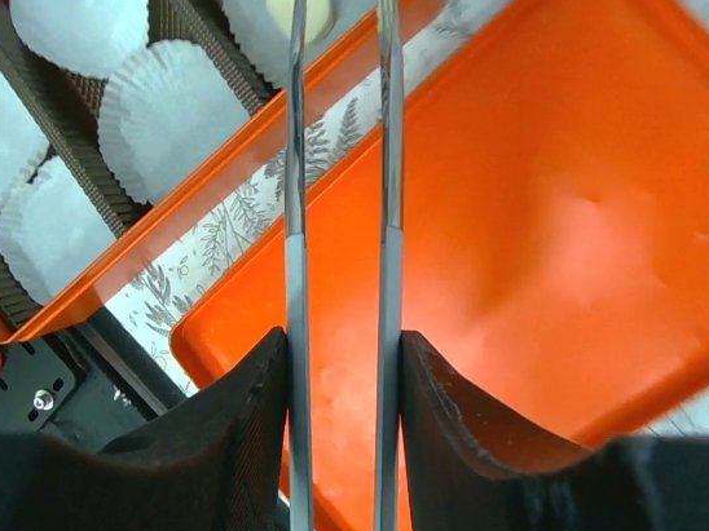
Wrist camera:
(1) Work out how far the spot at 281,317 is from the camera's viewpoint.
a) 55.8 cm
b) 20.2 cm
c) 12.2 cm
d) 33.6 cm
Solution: d) 33.6 cm
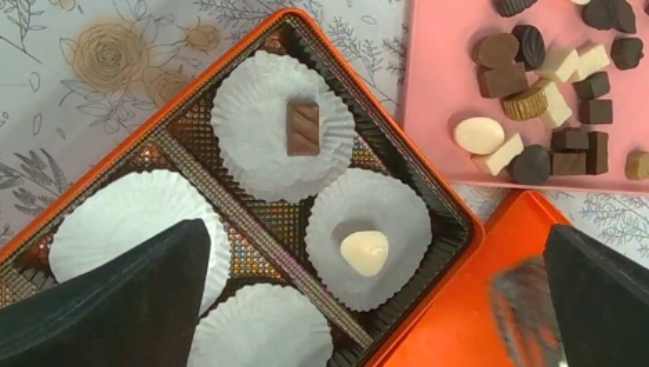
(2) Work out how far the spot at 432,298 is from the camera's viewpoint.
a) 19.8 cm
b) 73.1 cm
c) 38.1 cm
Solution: c) 38.1 cm
